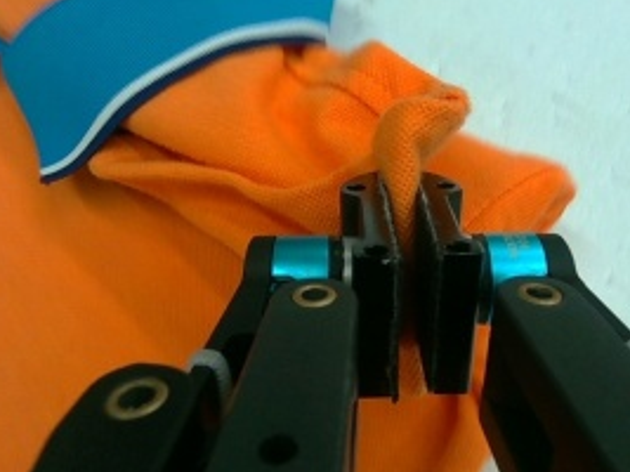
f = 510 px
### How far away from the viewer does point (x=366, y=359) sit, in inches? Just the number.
3.4

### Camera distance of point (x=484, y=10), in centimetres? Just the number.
20.7

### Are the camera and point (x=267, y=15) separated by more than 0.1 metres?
yes

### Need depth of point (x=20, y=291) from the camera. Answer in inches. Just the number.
6.0

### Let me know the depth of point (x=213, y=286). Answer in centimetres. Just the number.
14.7

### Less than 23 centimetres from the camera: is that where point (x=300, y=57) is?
yes

